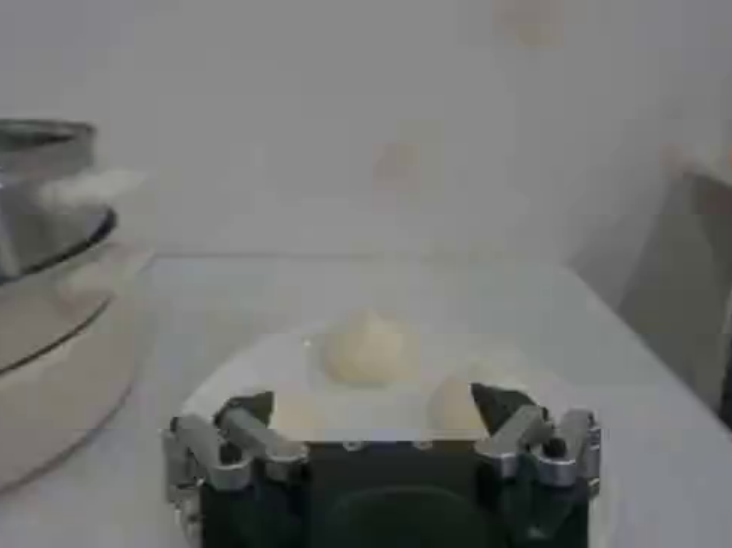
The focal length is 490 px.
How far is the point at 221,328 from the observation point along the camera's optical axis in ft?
1.716

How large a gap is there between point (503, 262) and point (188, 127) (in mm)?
474

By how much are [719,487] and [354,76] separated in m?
0.581

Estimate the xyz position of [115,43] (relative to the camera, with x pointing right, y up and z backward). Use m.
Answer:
(-0.334, 0.307, -0.637)

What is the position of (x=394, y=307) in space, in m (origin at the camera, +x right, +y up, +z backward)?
(0.032, -0.038, -0.554)

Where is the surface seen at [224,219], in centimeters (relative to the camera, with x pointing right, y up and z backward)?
(-21.5, 8.2, -73.2)

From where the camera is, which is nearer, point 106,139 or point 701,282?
point 106,139

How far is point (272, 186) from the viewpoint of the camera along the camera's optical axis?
2.338ft

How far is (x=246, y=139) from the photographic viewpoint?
2.255 feet

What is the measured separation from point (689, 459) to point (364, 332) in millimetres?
273

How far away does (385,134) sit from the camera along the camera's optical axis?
68.4 cm

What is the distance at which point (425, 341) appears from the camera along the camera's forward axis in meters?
0.467

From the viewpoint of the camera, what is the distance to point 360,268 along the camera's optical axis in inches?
25.40

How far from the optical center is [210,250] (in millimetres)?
744

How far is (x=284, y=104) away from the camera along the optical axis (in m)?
0.669

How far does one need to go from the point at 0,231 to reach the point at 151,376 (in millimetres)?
216

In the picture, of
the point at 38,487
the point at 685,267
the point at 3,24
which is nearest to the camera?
the point at 38,487

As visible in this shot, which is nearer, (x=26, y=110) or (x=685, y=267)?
(x=26, y=110)

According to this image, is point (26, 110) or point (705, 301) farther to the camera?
point (705, 301)

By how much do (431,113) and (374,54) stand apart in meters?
0.109

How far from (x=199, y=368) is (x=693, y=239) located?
2.401 ft

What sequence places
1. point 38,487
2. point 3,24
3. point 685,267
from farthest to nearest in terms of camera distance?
point 685,267 → point 3,24 → point 38,487

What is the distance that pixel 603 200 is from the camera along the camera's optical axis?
0.723 meters
